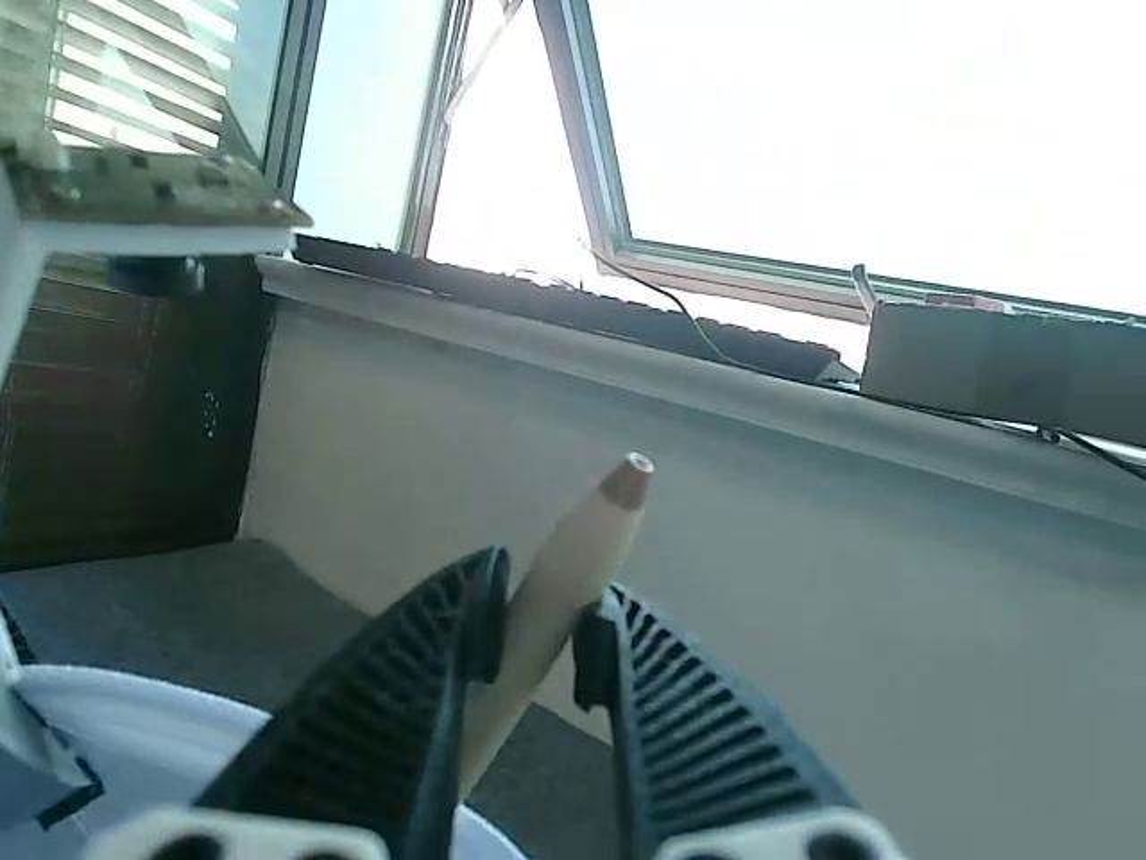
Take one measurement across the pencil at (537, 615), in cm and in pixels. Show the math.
True size ≈ 1.1 cm
Opposite edges: (511, 598), (570, 638)
Size in the image = √((570 − 511)² + (638 − 598)²) = 71 px
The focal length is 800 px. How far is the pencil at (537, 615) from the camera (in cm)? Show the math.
Distance from the camera = focal length × true size / size in the image = 800 × 1.1 / 71 = 12.4 cm
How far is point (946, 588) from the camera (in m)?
0.437
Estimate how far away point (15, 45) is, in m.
0.585
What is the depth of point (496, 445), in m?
0.592
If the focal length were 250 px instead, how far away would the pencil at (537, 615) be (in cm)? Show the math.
Distance from the camera = focal length × true size / size in the image = 250 × 1.1 / 71 = 3.9 cm
